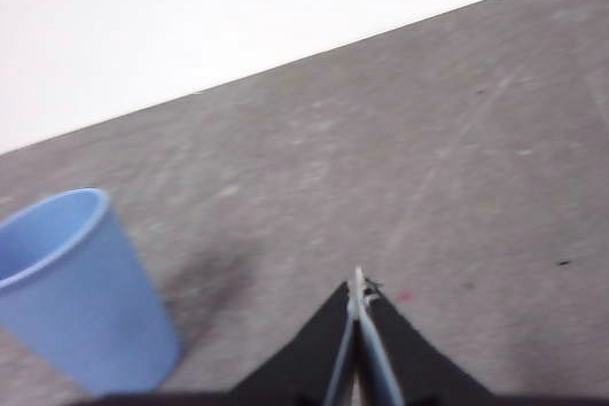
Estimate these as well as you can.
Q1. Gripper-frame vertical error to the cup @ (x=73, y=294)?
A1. down 2.5 in

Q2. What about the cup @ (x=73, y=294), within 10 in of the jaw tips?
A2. yes

